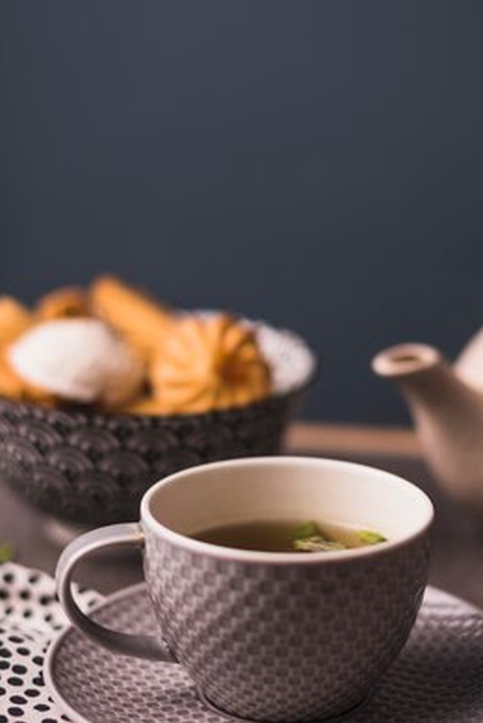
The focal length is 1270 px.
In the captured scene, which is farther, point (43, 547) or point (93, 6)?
point (93, 6)

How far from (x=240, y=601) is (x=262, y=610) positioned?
0.01 meters

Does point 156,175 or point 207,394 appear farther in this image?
point 156,175

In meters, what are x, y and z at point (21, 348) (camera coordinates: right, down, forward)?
(-0.15, -0.01, 0.90)

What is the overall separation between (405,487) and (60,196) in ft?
4.63

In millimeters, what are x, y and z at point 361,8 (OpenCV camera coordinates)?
(167, -492, 1749)

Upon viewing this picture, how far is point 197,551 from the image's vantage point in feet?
1.81

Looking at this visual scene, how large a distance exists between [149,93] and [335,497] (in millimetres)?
1310

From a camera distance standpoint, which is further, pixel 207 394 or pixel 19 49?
pixel 19 49

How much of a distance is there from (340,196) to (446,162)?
16 cm

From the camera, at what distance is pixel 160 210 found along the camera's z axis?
1909 millimetres

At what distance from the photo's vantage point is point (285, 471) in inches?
26.3

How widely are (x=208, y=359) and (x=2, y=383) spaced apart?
0.15 metres

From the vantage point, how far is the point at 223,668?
1.87ft

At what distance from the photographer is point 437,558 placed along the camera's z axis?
893 millimetres

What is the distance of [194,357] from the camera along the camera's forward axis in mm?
882

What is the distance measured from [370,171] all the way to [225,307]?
12.0 inches

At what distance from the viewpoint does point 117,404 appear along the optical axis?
2.96 feet

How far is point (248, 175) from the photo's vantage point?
1.86 meters

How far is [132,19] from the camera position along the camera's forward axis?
6.05ft

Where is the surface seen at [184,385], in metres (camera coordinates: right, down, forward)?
(-0.04, 0.02, 0.88)
